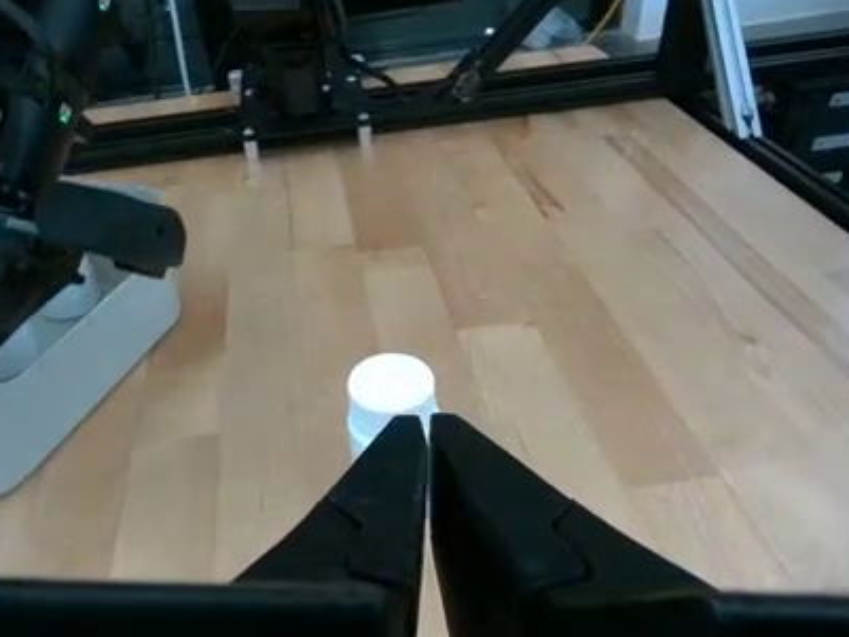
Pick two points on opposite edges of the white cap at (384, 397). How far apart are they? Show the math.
Actual size ≈ 3.6 cm
Endpoints: (351, 408), (436, 382)
Apparent size = √((436 − 351)² + (408 − 382)²) = 89 px
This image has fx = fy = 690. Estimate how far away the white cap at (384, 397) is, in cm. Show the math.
Depth = focal length × actual size / apparent size = 690 × 3.6 / 89 = 27.9 cm
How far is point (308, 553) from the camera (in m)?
0.06
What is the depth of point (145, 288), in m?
0.40
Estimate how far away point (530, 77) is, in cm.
67.3
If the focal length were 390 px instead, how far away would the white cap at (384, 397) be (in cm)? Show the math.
Depth = focal length × actual size / apparent size = 390 × 3.6 / 89 = 15.8 cm
